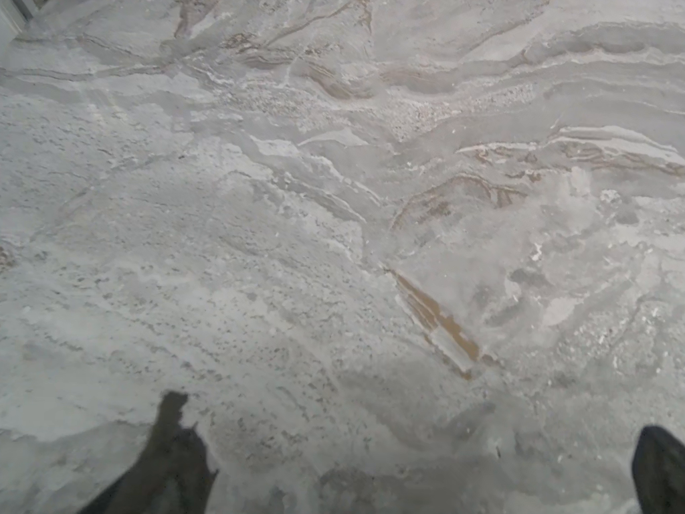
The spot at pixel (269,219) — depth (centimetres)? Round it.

22 cm

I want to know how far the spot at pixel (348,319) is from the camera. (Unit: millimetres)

185 mm

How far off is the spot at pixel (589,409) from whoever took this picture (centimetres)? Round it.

15 cm

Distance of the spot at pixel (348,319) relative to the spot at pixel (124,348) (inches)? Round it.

3 in

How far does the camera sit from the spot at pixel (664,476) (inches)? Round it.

3 in

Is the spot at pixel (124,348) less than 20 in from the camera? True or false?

True

